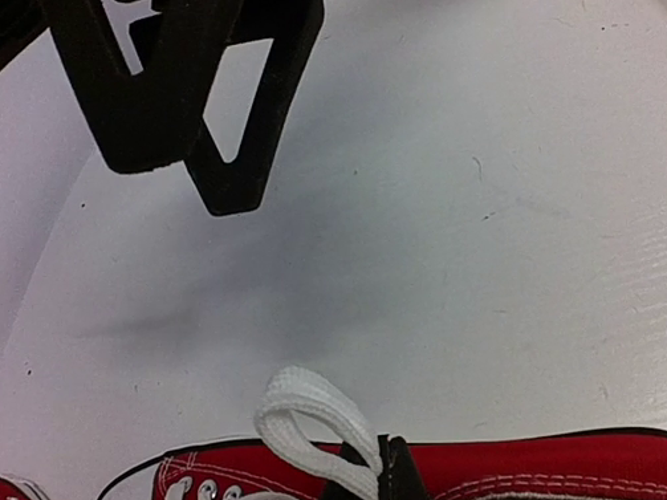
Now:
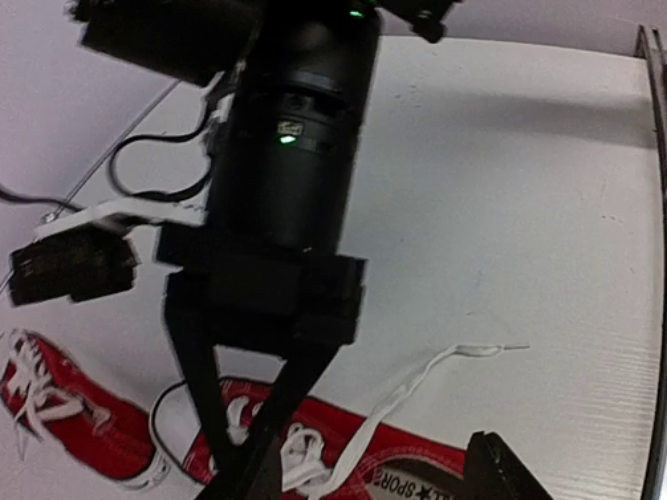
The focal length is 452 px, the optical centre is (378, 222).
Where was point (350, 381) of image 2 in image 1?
[349, 394]
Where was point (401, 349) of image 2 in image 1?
[406, 314]
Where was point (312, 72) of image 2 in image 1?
out of view
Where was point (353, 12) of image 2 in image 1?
moved
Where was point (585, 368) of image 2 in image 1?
out of view
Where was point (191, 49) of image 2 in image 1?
moved
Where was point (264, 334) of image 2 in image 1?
moved
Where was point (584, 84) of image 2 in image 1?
out of view
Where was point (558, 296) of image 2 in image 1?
[601, 136]
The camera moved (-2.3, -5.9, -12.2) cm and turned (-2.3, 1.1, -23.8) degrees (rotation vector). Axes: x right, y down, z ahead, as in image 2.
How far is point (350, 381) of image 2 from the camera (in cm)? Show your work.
Same point in image 1: (349, 394)
Lens distortion: too large to triangulate
Depth ≈ 30.8 cm
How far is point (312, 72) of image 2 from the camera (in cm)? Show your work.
Same point in image 1: out of view, so can't triangulate
Depth ≈ 15.1 cm
